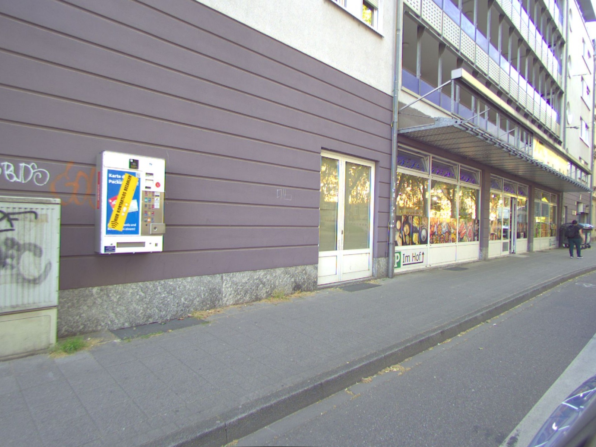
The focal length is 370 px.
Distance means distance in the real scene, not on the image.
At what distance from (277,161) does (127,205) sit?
2.56m

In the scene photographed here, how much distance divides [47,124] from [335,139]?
4.59m

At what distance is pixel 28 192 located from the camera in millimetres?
3435

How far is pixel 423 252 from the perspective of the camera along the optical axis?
9.81 m

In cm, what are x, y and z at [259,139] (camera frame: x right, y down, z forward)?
(-59, -121, 549)

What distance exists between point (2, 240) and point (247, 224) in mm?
2989

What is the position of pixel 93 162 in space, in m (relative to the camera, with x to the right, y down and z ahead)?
(-2.19, -0.63, 3.83)

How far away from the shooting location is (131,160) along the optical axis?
3816 millimetres

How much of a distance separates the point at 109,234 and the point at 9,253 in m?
0.86

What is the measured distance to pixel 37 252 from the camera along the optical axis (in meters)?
3.21

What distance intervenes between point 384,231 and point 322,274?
2.09 meters

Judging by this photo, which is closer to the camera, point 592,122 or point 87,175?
point 87,175

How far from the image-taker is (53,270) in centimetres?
331

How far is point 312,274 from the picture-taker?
649cm

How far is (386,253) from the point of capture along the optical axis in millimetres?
8238

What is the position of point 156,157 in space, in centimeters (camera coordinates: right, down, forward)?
(-160, -72, 408)

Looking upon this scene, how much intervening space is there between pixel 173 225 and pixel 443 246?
835 centimetres

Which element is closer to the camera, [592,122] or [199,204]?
[199,204]

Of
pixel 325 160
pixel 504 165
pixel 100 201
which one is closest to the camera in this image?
pixel 100 201

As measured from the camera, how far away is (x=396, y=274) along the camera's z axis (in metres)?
8.43

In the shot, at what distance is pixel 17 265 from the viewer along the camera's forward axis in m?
3.08

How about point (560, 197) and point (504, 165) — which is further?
point (560, 197)

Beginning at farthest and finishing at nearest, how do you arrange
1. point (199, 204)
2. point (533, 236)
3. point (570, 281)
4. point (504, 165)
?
point (533, 236) > point (504, 165) > point (570, 281) > point (199, 204)
